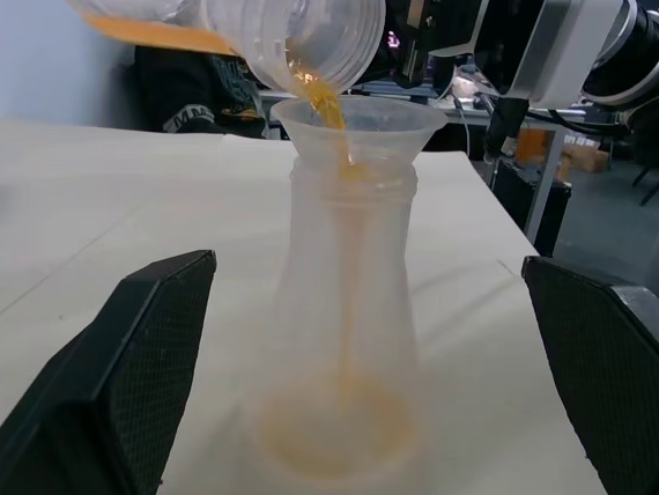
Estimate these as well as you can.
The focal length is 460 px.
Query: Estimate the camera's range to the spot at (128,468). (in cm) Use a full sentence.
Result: Looking through the camera, the spot at (128,468) is about 6.2 cm away.
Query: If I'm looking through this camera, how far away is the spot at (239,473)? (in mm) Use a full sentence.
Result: From the viewpoint of this photo, the spot at (239,473) is 190 mm away.
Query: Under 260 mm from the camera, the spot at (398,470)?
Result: Yep
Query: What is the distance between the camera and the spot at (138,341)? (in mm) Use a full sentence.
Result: In this image, the depth of the spot at (138,341) is roughly 63 mm.
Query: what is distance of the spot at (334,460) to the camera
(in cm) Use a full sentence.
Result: The range from the camera to the spot at (334,460) is 19.9 cm.
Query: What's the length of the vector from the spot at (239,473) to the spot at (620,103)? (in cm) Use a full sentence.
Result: The Euclidean distance from the spot at (239,473) to the spot at (620,103) measures 31.3 cm.
